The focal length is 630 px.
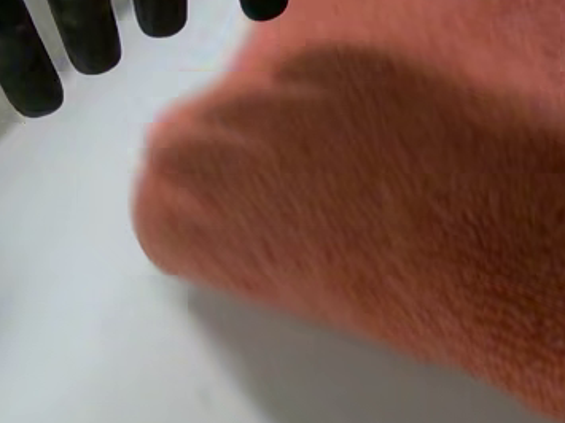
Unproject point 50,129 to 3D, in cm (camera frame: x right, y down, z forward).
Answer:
(-19.5, -6.8, 52.8)

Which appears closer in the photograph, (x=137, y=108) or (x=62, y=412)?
(x=62, y=412)

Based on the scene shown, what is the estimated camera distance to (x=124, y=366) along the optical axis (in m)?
0.24

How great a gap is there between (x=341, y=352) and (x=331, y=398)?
0.60 inches

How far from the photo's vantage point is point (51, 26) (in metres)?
0.63

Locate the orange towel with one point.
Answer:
(440, 186)

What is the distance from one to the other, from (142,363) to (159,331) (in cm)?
1.4

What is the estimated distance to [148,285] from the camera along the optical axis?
266mm

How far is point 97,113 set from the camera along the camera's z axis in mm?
472

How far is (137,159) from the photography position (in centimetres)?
36.2

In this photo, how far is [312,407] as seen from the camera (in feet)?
0.58

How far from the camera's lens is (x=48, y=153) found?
0.48 m

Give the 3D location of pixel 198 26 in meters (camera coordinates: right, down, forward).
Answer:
(-0.061, -0.133, 0.460)

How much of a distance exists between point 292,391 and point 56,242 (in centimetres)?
21.7

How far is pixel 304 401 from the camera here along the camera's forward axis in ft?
0.59

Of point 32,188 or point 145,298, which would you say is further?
point 32,188

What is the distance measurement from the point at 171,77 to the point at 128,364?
0.24 meters
